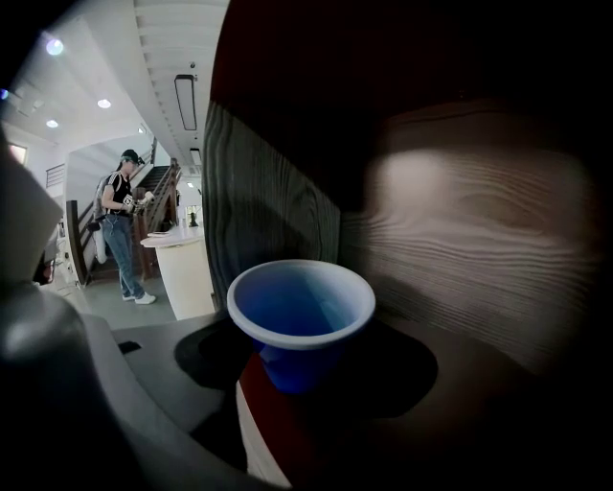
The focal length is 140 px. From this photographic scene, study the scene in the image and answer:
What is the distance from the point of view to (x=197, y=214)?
121.7 cm

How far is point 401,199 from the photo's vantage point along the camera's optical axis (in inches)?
3.99

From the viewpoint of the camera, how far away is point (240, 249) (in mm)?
108

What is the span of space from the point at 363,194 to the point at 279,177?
80 millimetres

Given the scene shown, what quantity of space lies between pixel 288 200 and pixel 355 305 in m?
0.097

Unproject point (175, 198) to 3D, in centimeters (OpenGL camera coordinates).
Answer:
(-346.9, 116.3, -299.6)

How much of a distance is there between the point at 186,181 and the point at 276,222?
20.994ft

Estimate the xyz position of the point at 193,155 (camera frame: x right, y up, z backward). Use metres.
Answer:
(-2.762, 2.142, -2.717)

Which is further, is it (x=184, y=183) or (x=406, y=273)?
(x=184, y=183)

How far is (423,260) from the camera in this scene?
0.091 m

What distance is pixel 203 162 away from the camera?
81 millimetres

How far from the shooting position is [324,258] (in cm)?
16.0

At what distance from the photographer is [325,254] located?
159 millimetres

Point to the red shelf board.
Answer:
(306, 436)

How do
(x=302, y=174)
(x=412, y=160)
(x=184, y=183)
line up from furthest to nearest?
1. (x=184, y=183)
2. (x=302, y=174)
3. (x=412, y=160)

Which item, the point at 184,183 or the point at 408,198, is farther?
the point at 184,183

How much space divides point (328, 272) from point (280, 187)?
79mm

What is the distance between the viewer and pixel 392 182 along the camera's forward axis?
0.106 meters
